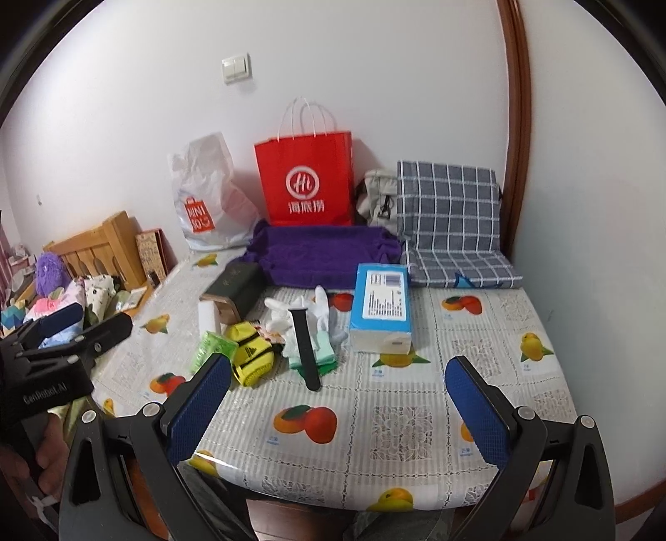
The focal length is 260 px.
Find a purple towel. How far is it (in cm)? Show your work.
Pixel: (296, 256)
Edge pixels: (245, 252), (399, 260)
Apparent span = √((399 − 245)² + (260 − 252)²) = 154 px
True span ≈ 35.7 cm
Depth = focal length × true span ÷ apparent span = 260 × 35.7 ÷ 154 = 60.3 cm
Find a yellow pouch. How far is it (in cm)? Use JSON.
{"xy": [253, 359], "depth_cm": 35.4}
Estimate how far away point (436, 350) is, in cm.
37.5
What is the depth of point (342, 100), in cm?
56.7
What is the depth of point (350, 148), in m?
0.598
